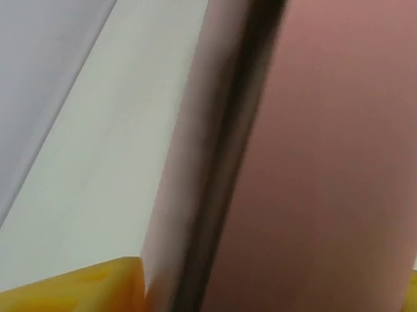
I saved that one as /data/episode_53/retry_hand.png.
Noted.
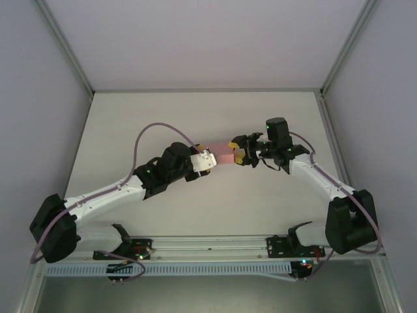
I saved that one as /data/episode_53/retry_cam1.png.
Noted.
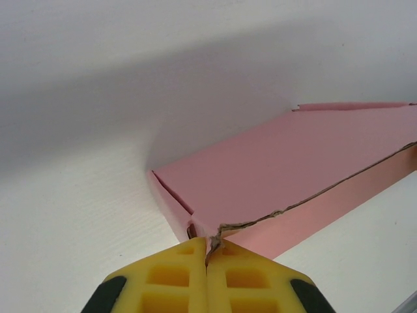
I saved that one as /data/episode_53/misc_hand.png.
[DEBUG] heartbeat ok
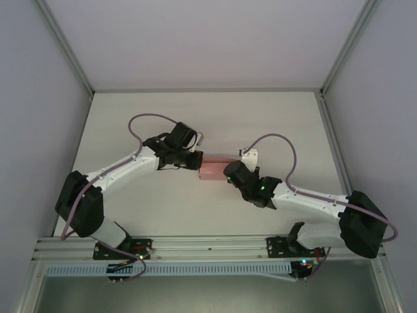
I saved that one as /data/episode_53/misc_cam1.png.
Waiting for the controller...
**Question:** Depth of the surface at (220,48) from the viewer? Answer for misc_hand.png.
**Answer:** 8.7 in

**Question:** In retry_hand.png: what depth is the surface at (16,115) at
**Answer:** 21.0 in

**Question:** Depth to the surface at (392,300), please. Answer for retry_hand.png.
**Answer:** 2.4 in

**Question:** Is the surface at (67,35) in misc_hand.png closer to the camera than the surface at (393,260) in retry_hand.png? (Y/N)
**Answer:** N

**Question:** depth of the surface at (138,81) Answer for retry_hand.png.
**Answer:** 18.1 in

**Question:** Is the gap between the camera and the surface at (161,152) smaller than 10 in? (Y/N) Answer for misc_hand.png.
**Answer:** Y

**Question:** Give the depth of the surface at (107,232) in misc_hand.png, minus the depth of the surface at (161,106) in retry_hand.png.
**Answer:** -8.9 in

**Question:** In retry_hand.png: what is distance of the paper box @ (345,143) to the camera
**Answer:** 2.3 in

